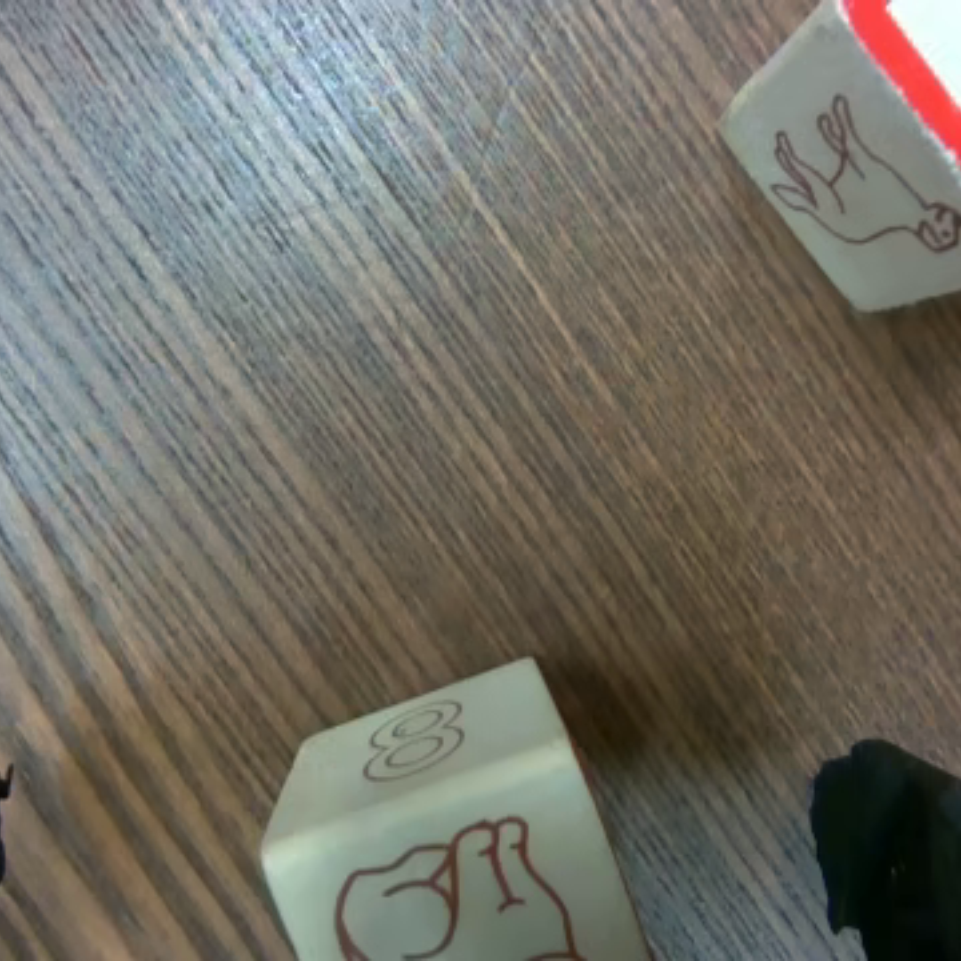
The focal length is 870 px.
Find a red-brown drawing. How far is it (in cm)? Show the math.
Position in the image: (460, 903)
Endpoints: (343, 888), (551, 888)
Span in pixels = 551 − 343 = 208 px
Real span ≈ 1.8 cm
Distance = focal length × real span / span in pixels = 870 × 1.8 / 208 = 7.5 cm
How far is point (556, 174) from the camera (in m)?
0.10
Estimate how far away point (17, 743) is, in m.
0.11
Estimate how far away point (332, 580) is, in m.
0.10
